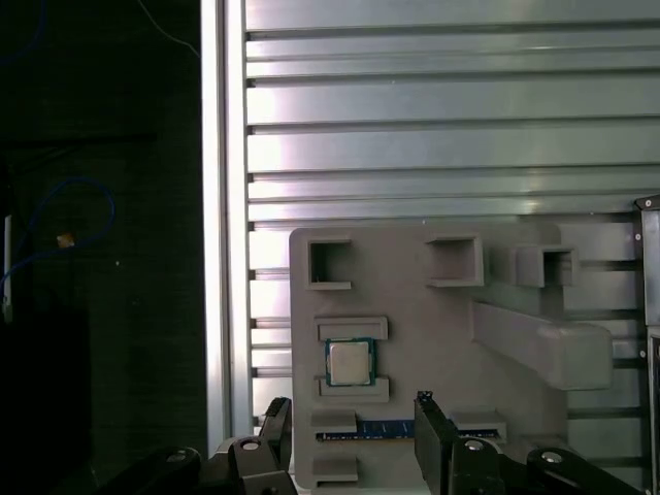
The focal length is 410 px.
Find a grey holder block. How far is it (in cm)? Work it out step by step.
Pixel: (369, 327)
Opposite edges: (317, 328), (387, 327)
Size in pixels = √((387 − 317)² + (328 − 327)²) = 70 px
Physical size ≈ 5.4 cm
Depth = focal length × physical size ÷ size in pixels = 410 × 5.4 ÷ 70 = 31.6 cm
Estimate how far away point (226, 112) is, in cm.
34.1
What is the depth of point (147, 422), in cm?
117.2
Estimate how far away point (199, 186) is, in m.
1.190
